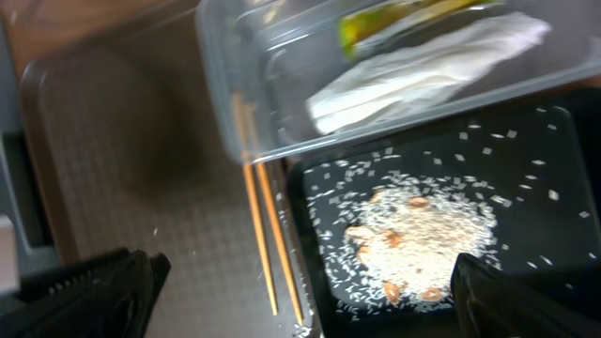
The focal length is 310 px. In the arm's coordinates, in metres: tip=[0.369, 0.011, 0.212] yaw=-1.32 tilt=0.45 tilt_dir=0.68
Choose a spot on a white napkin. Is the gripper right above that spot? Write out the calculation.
White napkin: pixel (411, 78)
Going straight down, the gripper lands at: (340, 197)
Error right in the image ≈ 0.062 m
Error up in the image ≈ 0.108 m
Image right, in the arm's axes = (cos(yaw), sin(yaw)) = (cos(-1.32), sin(-1.32)) = (0.248, -0.969)
Image up, in the arm's axes = (-sin(yaw), cos(yaw)) = (0.969, 0.248)
Move = error right × image right + error up × image up = 0.062 × (0.248, -0.969) + 0.108 × (0.969, 0.248) = (0.120, -0.033) m
Target = tip + move = (0.369, 0.011) + (0.120, -0.033) = (0.489, -0.022) m
Length of the move = √(0.120² + (-0.033)²) = 0.124 m
Lined up (within 0.02 m)? 0.124 ≥ 0.02, so no
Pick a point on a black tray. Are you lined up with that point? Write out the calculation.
Black tray: pixel (543, 229)
Going straight down, the gripper lands at: (340, 197)
Error right in the image ≈ 0.182 m
Error up in the image ≈ -0.024 m
Image right, in the arm's axes = (cos(yaw), sin(yaw)) = (cos(-1.32), sin(-1.32)) = (0.248, -0.969)
Image up, in the arm's axes = (-sin(yaw), cos(yaw)) = (0.969, 0.248)
Move = error right × image right + error up × image up = 0.182 × (0.248, -0.969) + (-0.024) × (0.969, 0.248) = (0.022, -0.182) m
Target = tip + move = (0.369, 0.011) + (0.022, -0.182) = (0.391, -0.171) m
Length of the move = √(0.022² + (-0.182)²) = 0.183 m
Lined up (within 0.02 m)? 0.183 ≥ 0.02, so no
